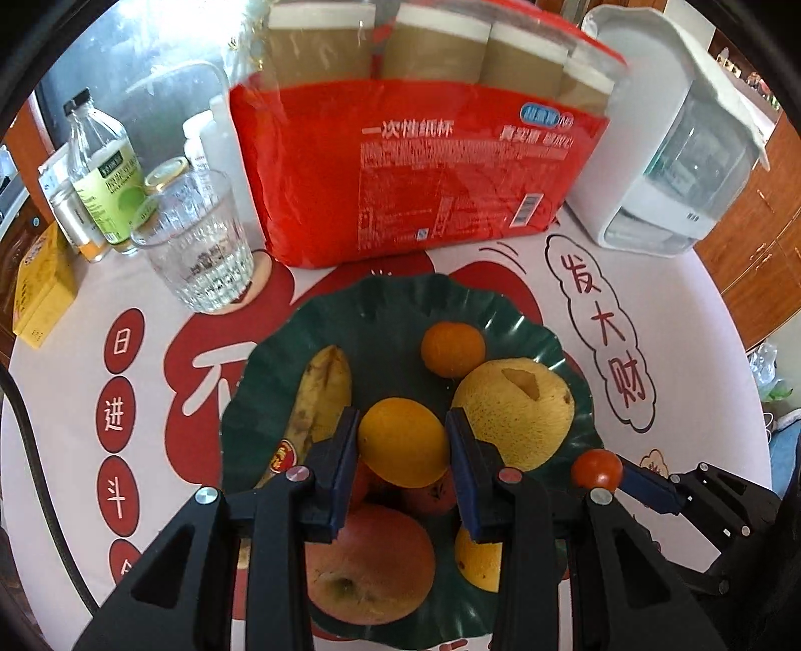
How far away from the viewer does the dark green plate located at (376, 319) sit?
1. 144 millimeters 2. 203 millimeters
2. 203 millimeters

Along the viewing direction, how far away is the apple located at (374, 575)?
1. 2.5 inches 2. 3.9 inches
2. 3.9 inches

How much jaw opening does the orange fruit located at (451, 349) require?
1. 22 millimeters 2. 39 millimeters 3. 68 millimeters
2. 39 millimeters

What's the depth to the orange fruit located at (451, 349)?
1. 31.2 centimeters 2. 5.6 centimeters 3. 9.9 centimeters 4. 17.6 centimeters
4. 17.6 centimeters

